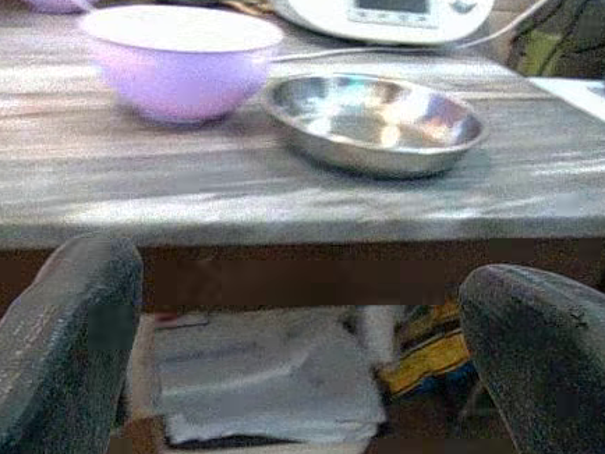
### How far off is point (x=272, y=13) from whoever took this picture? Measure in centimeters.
77.7 centimeters.

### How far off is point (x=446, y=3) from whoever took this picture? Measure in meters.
0.689 meters.

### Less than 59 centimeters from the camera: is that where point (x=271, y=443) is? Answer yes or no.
No.

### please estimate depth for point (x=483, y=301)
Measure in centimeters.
10.0 centimeters.

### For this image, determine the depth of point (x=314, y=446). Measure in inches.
31.7 inches.

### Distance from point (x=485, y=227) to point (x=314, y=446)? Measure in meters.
0.564 meters.

